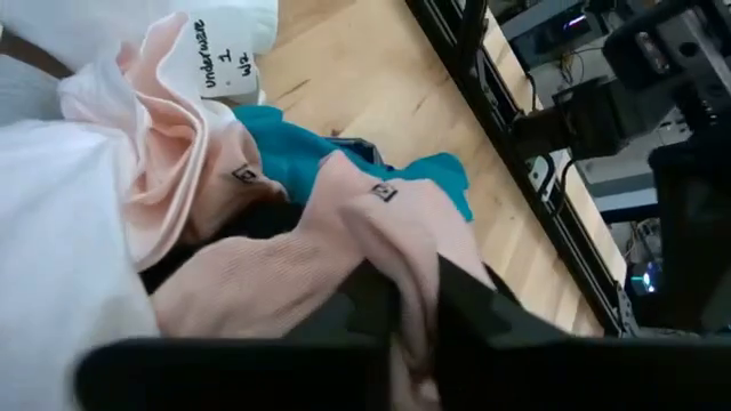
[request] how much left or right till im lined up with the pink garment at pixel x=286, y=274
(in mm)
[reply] left: 32
